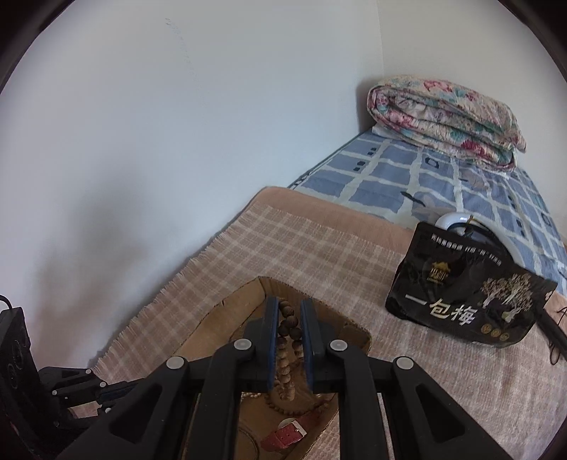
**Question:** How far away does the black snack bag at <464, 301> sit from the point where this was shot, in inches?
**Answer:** 7.4 inches or so.

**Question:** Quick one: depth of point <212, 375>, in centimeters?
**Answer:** About 5.8 centimeters.

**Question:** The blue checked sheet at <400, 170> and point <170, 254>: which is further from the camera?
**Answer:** My answer is the blue checked sheet at <400, 170>.

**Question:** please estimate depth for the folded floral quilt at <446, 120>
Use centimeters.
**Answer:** Its depth is about 58.3 centimeters.

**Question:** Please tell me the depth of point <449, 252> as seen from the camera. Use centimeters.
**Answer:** Roughly 18.2 centimeters.

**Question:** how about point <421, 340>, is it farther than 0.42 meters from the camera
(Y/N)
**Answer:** N.

